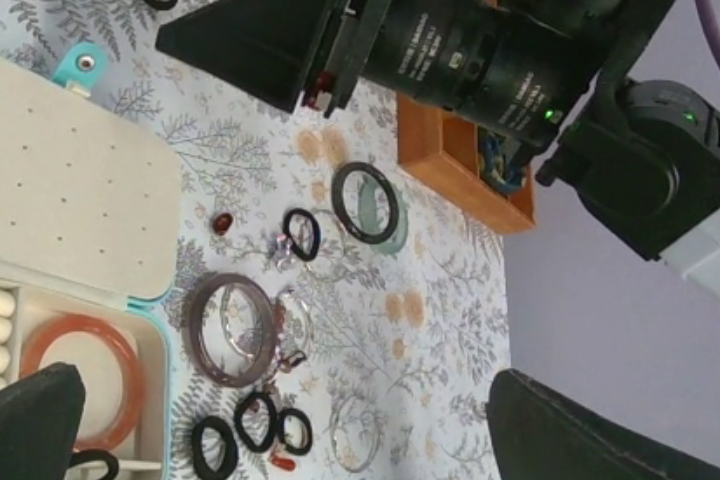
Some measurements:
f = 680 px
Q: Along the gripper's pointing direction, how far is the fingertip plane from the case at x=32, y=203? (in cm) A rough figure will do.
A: roughly 17 centimetres
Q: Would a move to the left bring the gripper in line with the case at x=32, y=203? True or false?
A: true
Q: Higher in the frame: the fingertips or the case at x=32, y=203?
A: the case at x=32, y=203
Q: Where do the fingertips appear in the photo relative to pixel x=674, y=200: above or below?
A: below
